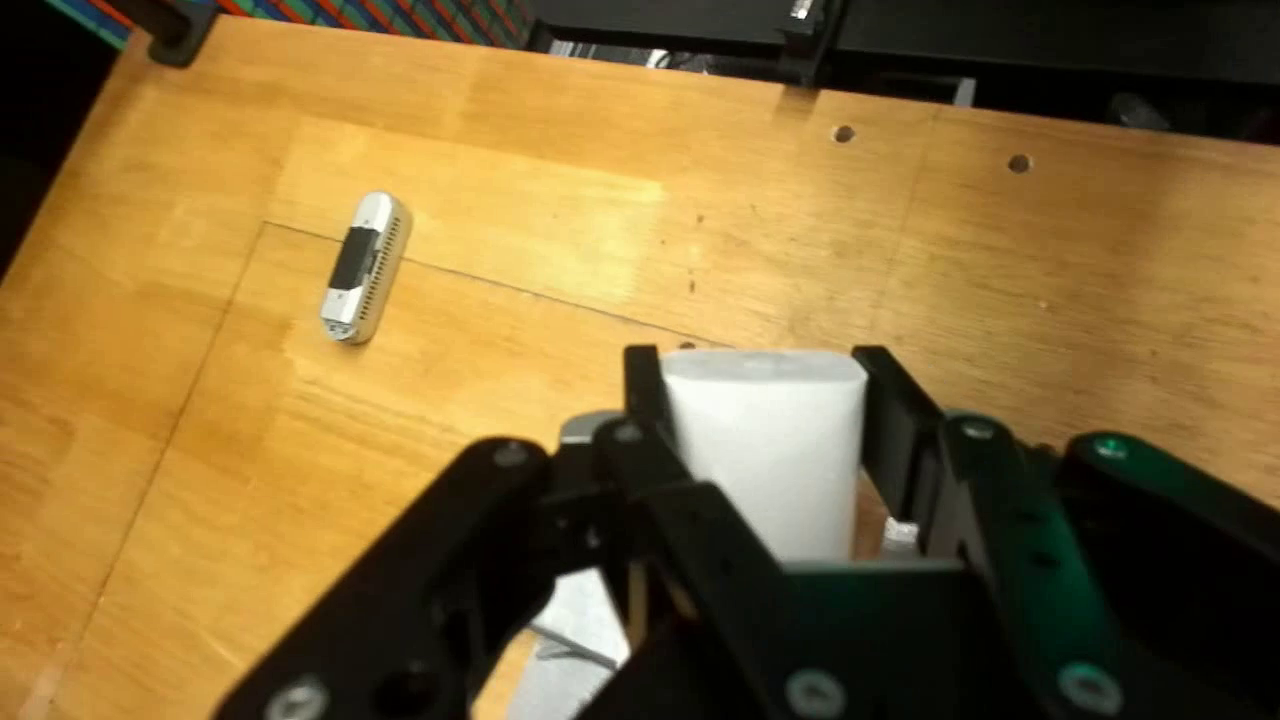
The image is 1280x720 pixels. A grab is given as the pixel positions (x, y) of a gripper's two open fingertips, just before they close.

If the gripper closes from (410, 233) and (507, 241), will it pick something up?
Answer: No

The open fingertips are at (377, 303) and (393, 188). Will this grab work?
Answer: No

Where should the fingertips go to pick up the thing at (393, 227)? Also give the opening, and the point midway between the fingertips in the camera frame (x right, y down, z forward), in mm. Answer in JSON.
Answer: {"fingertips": [[317, 325], [387, 349]], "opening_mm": 54, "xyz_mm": [-166, -15, 418]}

